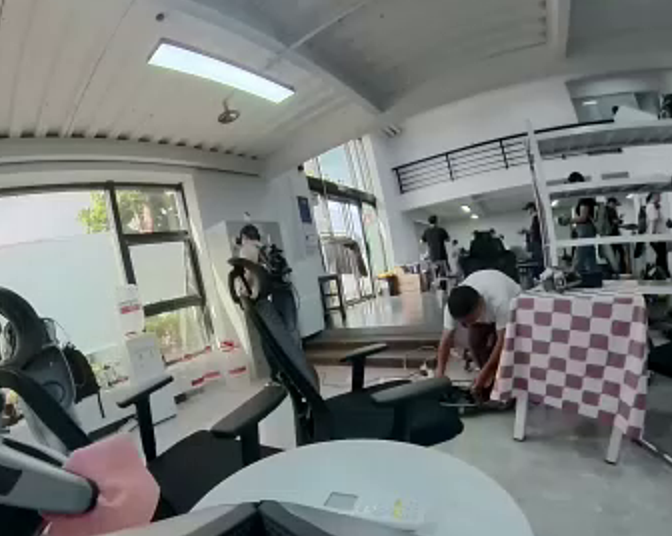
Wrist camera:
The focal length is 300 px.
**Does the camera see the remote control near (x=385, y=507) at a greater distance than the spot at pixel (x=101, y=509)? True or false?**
true

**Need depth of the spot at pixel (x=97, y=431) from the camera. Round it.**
Roughly 1.9 meters.

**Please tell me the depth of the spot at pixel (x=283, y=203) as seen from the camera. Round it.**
The camera is 4.7 meters from the spot at pixel (x=283, y=203).

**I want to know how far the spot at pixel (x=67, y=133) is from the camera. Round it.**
Approximately 2.2 meters.

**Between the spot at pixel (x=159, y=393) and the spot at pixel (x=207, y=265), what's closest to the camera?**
That's the spot at pixel (x=159, y=393).

